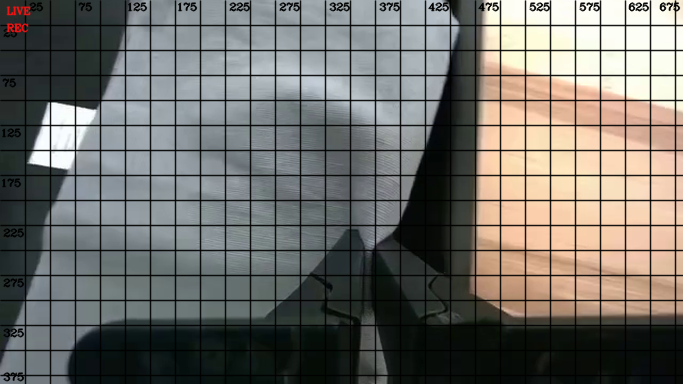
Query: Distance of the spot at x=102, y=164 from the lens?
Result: The depth is 12.5 cm.
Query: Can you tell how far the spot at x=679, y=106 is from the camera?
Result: The camera is 15.0 cm from the spot at x=679, y=106.
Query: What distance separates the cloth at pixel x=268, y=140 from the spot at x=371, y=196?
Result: That's roughly 4.2 cm.
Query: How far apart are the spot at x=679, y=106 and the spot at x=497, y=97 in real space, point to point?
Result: Straight line: 8.0 cm.
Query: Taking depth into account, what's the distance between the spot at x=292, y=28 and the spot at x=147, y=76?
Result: Looks like 5.9 cm.
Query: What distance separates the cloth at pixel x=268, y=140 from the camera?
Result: It's roughly 12.4 cm from the lens.
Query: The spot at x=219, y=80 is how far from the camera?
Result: The camera is 13.0 cm from the spot at x=219, y=80.
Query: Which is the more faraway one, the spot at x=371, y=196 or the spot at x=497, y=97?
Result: My answer is the spot at x=497, y=97.
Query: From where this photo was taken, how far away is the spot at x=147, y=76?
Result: Looks like 13.4 cm.
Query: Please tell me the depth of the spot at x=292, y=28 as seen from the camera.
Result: I'd estimate 13.4 cm.
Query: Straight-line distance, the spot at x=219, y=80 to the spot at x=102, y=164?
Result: Approximately 5.2 cm.
